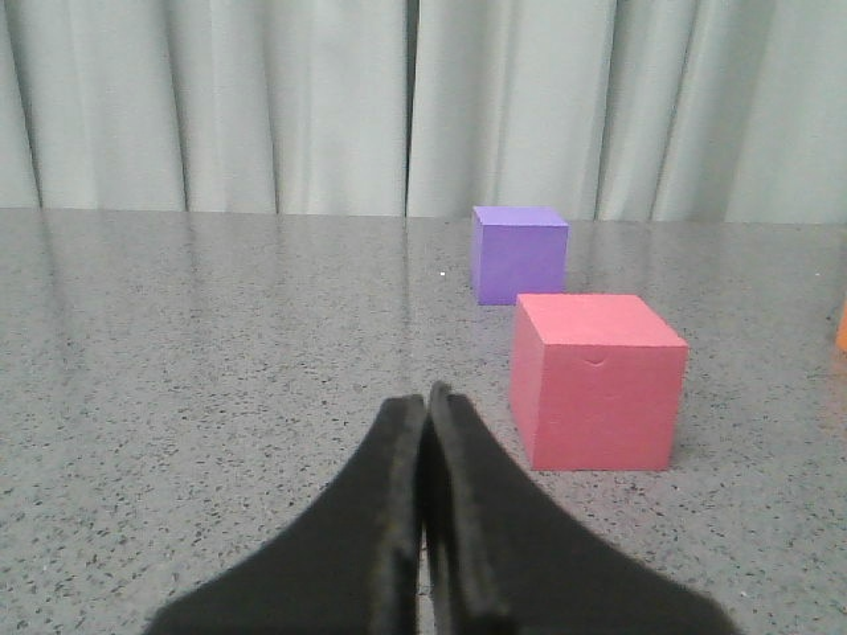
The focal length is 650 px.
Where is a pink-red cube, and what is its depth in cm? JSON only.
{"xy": [598, 363], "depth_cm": 26.5}
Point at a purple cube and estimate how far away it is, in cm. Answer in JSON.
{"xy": [519, 245], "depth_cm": 45.4}
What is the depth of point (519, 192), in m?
0.722
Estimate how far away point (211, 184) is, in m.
0.716
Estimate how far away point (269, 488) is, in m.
0.266
